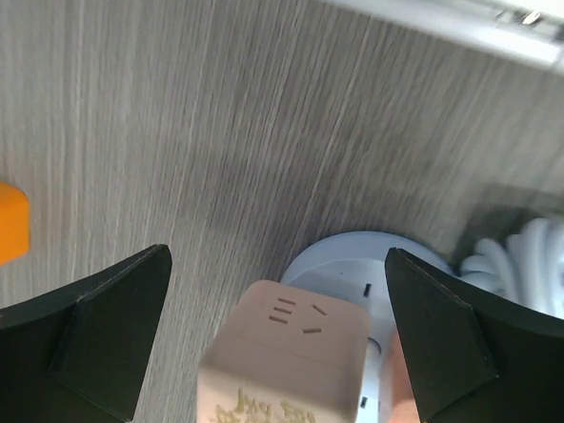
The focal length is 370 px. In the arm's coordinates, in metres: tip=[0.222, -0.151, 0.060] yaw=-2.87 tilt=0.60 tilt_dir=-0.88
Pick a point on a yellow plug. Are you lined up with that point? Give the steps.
Yellow plug: pixel (3, 207)
Where the gripper would land if lowered vertically: (304, 214)
Gap right in the picture: about -0.177 m
Gap up in the picture: about -0.007 m
Picture right, in the arm's axes = (cos(yaw), sin(yaw)) = (cos(-2.87), sin(-2.87)) = (-0.963, -0.268)
Picture up, in the arm's axes = (-sin(yaw), cos(yaw)) = (0.268, -0.963)
Move = gap right * picture right + gap up * picture up = -0.177 * (-0.963, -0.268) + (-0.007) * (0.268, -0.963) = (0.169, 0.054) m
Target = tip + move = (0.222, -0.151) + (0.169, 0.054) = (0.391, -0.097) m
Length of the move = sqrt(0.169^2 + 0.054^2) = 0.177 m
Lined up (within 0.02 m)? 0.177 >= 0.02, so no
